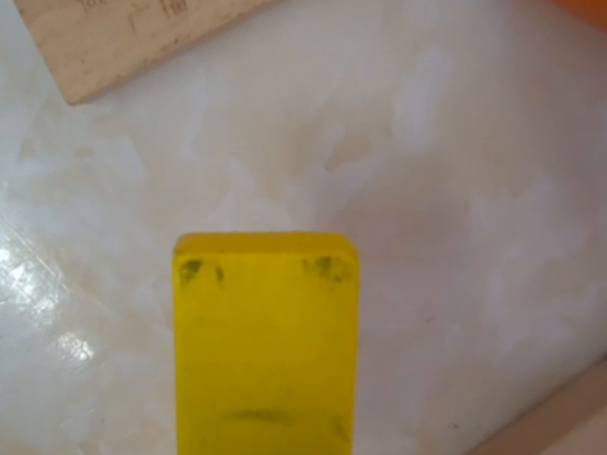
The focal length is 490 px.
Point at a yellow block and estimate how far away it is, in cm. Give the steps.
Location: (263, 288)
Opposite edges: (178, 446), (350, 446)
Apparent size = 350 − 178 = 172 px
Real size ≈ 2.8 cm
Distance from the camera = focal length × real size / apparent size = 490 × 2.8 / 172 = 8.0 cm
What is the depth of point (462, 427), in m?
0.16
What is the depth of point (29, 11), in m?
0.11
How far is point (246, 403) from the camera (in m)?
0.08
